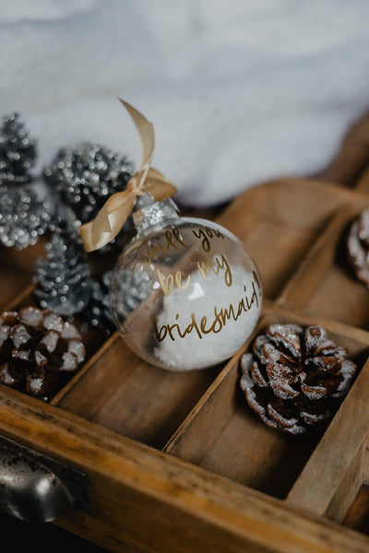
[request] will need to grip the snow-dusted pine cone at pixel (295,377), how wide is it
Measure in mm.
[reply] 58mm
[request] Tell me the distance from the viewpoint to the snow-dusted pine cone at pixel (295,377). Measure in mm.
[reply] 424mm
